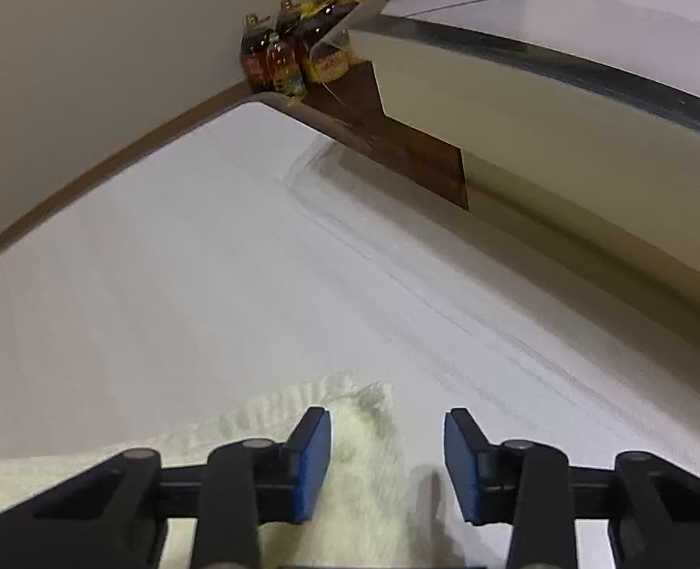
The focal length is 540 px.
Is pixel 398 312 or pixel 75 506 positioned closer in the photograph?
pixel 75 506

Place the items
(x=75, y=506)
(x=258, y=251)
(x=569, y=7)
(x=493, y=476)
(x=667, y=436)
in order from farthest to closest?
(x=258, y=251)
(x=569, y=7)
(x=667, y=436)
(x=493, y=476)
(x=75, y=506)

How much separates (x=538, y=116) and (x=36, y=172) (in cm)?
203.8

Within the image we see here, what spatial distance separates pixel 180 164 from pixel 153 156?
4.3 centimetres

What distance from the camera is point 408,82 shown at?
26.8 cm

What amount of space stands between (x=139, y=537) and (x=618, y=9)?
273 mm

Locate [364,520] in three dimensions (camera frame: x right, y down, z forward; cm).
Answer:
(0.4, 7.9, 16.9)

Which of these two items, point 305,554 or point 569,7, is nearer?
point 305,554

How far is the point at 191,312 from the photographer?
27.2cm

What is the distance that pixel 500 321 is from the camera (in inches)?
8.63

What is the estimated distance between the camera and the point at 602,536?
0.470ft

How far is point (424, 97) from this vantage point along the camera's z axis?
264 millimetres

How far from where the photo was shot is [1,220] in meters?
1.763

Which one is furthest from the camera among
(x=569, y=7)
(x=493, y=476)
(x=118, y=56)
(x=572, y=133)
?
(x=118, y=56)

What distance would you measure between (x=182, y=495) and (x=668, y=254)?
0.208 m

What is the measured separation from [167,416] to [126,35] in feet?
6.267

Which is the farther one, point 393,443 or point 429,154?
point 429,154

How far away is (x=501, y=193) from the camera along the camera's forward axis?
278 mm

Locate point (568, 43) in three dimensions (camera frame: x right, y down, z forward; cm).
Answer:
(8.8, -10.0, 19.4)

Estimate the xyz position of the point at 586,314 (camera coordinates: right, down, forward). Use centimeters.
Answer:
(9.8, 1.2, 20.9)

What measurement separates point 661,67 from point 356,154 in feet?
0.679

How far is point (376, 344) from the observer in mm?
227

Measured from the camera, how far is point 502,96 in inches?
8.33
